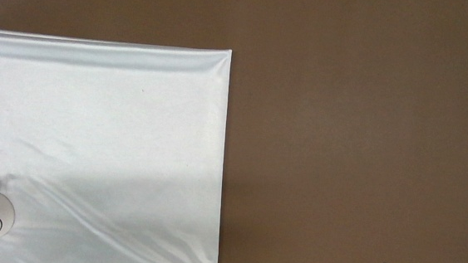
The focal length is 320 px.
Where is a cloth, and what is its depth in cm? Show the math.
Position in the image: (108, 187)
Opposite edges: (10, 200), (220, 213)
Apparent size = √((220 - 10)² + (213 - 200)²) = 210 px
Actual size ≈ 36.1 cm
Distance = focal length · actual size / apparent size = 320 · 36.1 / 210 = 55.0 cm
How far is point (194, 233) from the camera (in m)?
0.551
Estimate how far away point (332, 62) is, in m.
0.533
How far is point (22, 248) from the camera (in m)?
0.549
